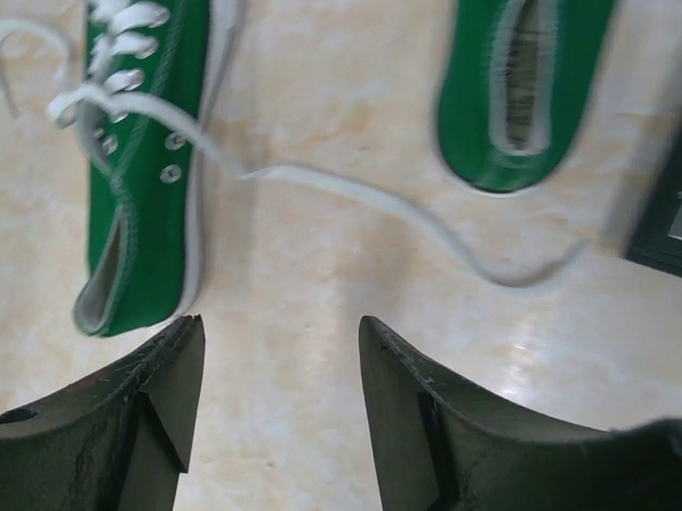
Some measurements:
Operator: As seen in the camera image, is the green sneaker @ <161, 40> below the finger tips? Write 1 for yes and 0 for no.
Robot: 0
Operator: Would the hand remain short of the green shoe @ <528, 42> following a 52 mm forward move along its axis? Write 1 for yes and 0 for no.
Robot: 1
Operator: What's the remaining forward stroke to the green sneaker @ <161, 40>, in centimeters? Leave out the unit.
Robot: 15.7
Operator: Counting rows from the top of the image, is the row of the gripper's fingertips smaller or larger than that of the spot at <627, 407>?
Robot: smaller
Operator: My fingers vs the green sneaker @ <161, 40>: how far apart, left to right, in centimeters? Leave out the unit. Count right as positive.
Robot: -6.1
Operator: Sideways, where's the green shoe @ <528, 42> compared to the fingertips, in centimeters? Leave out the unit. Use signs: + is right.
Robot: 9.8
